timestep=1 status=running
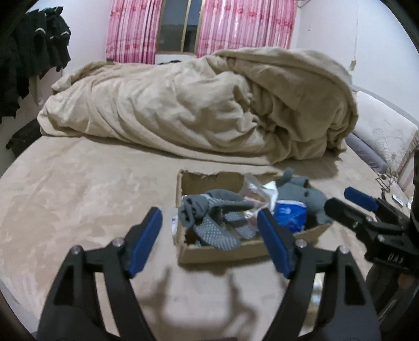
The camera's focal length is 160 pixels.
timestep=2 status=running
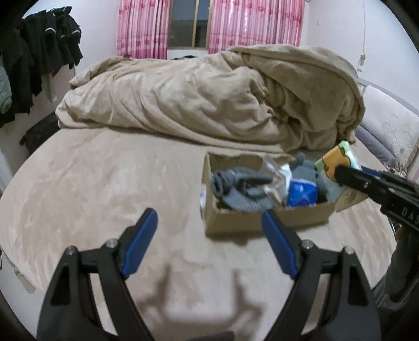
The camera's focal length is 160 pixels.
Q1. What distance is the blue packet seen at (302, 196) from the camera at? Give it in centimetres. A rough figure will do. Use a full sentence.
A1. The depth at the blue packet seen at (302, 196) is 24cm.

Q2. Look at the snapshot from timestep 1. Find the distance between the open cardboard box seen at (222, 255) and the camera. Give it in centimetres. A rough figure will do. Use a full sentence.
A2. Judging by eye, the open cardboard box seen at (222, 255) is 17cm from the camera.

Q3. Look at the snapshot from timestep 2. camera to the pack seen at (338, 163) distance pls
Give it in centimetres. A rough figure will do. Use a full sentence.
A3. Seen from the camera, the pack seen at (338, 163) lies at a depth of 13cm.

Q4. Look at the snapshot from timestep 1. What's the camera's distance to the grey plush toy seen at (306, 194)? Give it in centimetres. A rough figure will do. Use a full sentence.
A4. The range from the camera to the grey plush toy seen at (306, 194) is 24cm.

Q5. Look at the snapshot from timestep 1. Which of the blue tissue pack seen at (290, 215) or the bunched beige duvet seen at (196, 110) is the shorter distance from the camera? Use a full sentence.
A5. Measured from the camera, the closer of the blue tissue pack seen at (290, 215) and the bunched beige duvet seen at (196, 110) is the blue tissue pack.

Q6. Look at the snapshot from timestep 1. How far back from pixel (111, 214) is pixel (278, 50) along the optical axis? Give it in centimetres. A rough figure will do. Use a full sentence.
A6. How much farther pixel (278, 50) is than pixel (111, 214) from the camera: 5cm.

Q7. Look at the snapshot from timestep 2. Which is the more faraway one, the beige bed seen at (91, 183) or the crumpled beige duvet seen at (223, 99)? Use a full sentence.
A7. Seen from the camera, of the beige bed seen at (91, 183) and the crumpled beige duvet seen at (223, 99) the further one is the crumpled beige duvet.

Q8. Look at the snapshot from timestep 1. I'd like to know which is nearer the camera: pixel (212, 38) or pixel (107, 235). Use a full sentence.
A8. Between pixel (212, 38) and pixel (107, 235), the lens is nearest to pixel (107, 235).

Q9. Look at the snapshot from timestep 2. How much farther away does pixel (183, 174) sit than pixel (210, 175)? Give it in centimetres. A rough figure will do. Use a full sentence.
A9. The offset in depth of pixel (183, 174) relative to pixel (210, 175) is 10cm.

